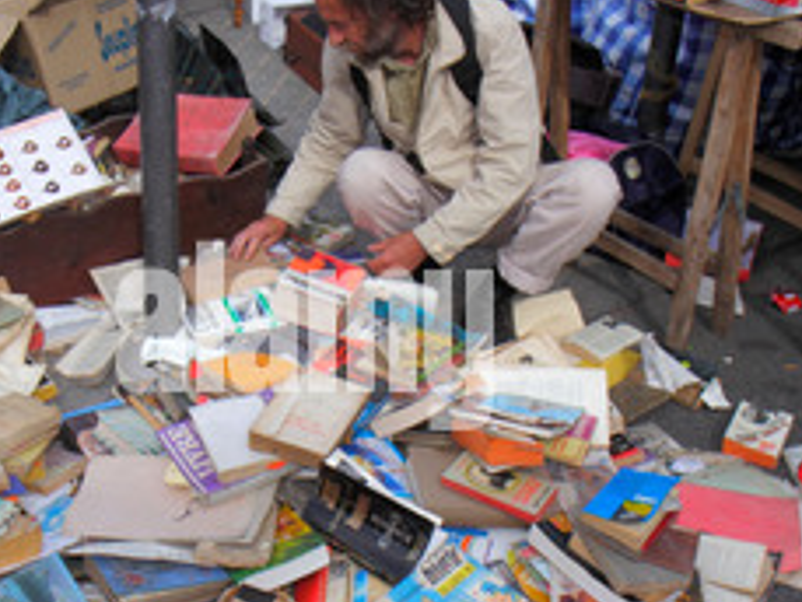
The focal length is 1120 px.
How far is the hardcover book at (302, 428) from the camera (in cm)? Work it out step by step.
Edges: (339, 379), (286, 462)
Physical span ≈ 23.7 cm
Span in the image = sqrt((339 - 286)^2 + (462 - 379)^2) = 98 px
Distance = focal length * physical span / span in the image = 1120 * 23.7 / 98 = 270.9 cm
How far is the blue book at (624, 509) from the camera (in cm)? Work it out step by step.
Edges: (669, 474), (616, 542)
Physical span ≈ 20.4 cm
Span in the image = sqrt((669 - 616)^2 + (542 - 474)^2) = 86 px
Distance = focal length * physical span / span in the image = 1120 * 20.4 / 86 = 265.7 cm
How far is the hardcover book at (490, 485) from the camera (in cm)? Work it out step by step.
Edges: (451, 462), (551, 508)
Physical span ≈ 27.4 cm
Span in the image = sqrt((551 - 451)^2 + (508 - 462)^2) = 110 px
Distance = focal length * physical span / span in the image = 1120 * 27.4 / 110 = 279.0 cm
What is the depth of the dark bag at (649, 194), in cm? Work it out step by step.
Edges: (650, 142), (651, 223)
Physical span ≈ 30.0 cm
Span in the image = sqrt((651 - 650)^2 + (223 - 142)^2) = 81 px
Distance = focal length * physical span / span in the image = 1120 * 30.0 / 81 = 414.8 cm
